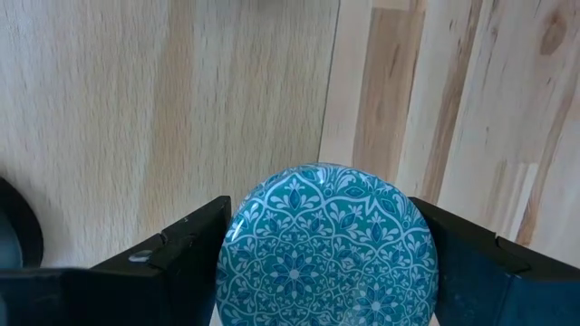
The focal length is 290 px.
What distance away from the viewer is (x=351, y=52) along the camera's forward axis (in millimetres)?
244

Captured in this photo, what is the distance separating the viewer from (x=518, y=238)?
0.960 ft

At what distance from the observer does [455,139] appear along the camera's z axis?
0.265m

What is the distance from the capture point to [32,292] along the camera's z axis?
0.035 m

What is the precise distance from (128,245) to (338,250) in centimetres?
27.5

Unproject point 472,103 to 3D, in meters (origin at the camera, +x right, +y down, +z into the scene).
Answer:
(0.159, -0.055, 0.257)

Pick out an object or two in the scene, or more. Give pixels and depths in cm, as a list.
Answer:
- round blue patterned tin (328, 244): 7.7 cm

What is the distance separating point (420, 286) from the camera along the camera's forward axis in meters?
0.080

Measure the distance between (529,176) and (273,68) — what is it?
26.0cm

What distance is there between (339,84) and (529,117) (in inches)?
6.91

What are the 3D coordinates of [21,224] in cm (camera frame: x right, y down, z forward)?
(-24.5, 5.3, 26.3)

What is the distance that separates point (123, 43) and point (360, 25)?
19.4cm

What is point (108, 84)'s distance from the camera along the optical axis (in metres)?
0.245

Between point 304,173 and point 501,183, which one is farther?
point 501,183

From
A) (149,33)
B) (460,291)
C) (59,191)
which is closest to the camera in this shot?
(460,291)

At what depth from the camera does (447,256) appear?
0.080m

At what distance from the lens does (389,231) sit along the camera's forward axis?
0.078m
